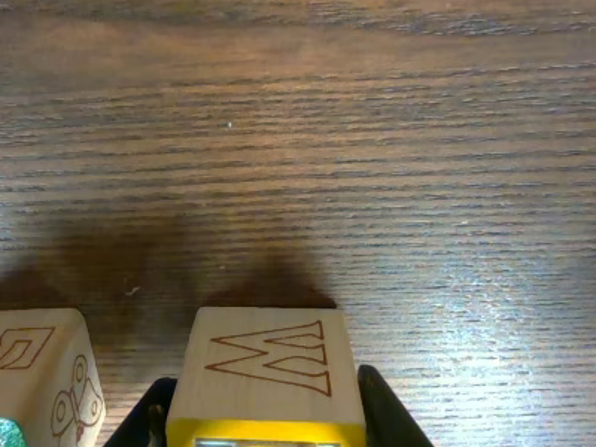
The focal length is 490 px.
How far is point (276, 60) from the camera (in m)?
0.081
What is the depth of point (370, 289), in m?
0.099
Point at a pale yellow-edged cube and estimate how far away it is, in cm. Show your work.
Position in the image: (265, 413)
Endpoints: (172, 403), (361, 403)
Apparent span = 361 − 172 = 189 px
Physical span ≈ 2.9 cm
Distance from the camera = focal length × physical span ÷ apparent span = 490 × 2.9 ÷ 189 = 7.5 cm
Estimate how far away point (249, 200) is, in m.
0.091
